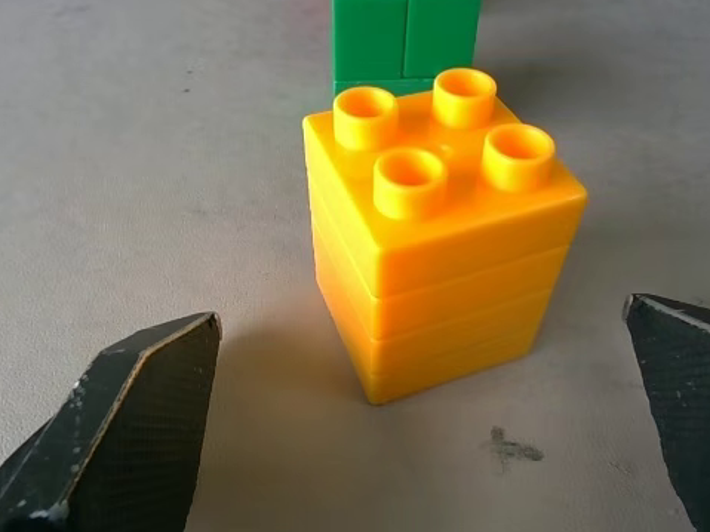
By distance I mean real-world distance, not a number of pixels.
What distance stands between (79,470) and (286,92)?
12.4 cm

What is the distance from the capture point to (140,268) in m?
0.12

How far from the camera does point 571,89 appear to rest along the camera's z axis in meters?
0.16

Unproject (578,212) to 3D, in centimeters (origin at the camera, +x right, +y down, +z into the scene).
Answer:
(3.2, -0.8, 8.4)

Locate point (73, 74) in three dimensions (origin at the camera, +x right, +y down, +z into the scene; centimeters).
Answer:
(-7.9, -5.4, 16.7)

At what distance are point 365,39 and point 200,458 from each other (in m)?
0.09

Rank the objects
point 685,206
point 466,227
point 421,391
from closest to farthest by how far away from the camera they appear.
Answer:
point 466,227 < point 421,391 < point 685,206

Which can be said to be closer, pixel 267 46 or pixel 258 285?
pixel 258 285

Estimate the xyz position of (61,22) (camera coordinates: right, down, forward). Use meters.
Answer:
(-0.092, -0.076, 0.187)

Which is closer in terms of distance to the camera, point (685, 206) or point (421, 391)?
point (421, 391)

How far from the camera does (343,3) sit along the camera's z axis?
12.0cm

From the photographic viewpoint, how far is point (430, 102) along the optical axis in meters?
0.10

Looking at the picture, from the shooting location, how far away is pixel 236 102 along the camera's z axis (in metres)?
0.16

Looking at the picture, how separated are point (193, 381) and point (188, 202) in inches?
2.35

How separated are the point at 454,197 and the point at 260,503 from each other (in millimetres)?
54

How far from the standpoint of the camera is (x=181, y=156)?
143 millimetres

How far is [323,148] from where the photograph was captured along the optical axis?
0.296 ft

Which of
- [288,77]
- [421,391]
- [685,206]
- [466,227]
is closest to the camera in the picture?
[466,227]

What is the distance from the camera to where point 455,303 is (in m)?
0.09

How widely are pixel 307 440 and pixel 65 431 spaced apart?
0.04 meters

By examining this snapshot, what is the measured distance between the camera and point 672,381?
0.08m

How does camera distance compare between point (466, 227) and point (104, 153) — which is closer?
point (466, 227)

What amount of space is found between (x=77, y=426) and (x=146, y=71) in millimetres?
131
